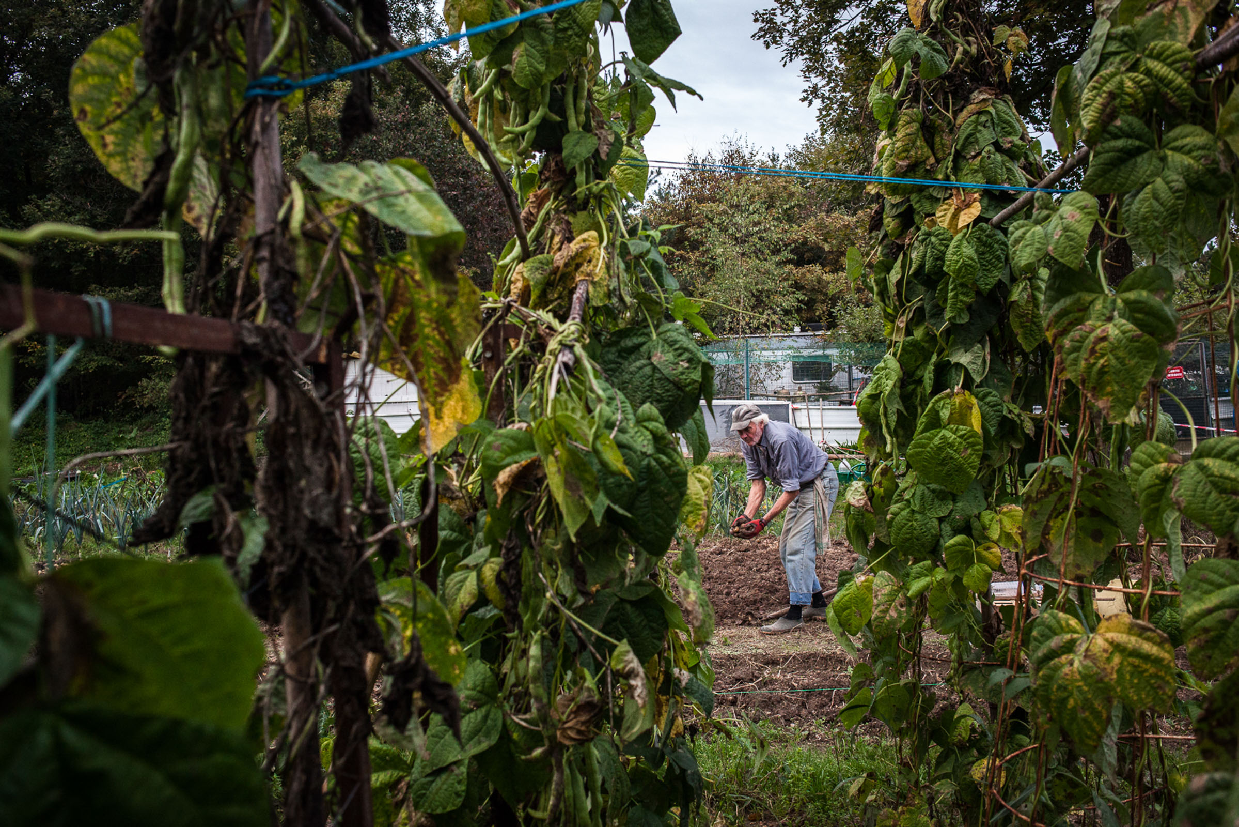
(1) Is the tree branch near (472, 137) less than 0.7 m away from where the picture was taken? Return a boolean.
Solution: false
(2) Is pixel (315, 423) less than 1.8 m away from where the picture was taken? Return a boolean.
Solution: true
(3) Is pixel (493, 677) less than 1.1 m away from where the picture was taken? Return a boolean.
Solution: false
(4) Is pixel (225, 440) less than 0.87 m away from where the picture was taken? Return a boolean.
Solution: false
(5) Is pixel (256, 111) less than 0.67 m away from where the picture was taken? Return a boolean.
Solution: false
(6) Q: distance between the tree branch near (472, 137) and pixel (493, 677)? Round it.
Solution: ~107 cm
